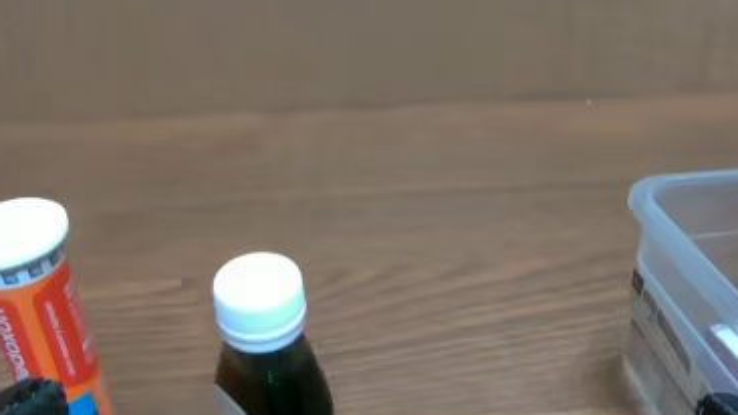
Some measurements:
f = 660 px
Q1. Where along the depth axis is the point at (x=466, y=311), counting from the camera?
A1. I'd estimate 37.0 cm.

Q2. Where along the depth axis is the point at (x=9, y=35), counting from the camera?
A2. I'd estimate 55.9 cm.

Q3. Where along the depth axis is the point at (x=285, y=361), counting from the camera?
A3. I'd estimate 22.0 cm.

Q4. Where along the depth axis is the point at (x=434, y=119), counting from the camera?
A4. I'd estimate 58.5 cm.

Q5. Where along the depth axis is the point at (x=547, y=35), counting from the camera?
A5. I'd estimate 59.7 cm.

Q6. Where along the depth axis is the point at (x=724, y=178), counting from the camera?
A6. I'd estimate 29.3 cm.

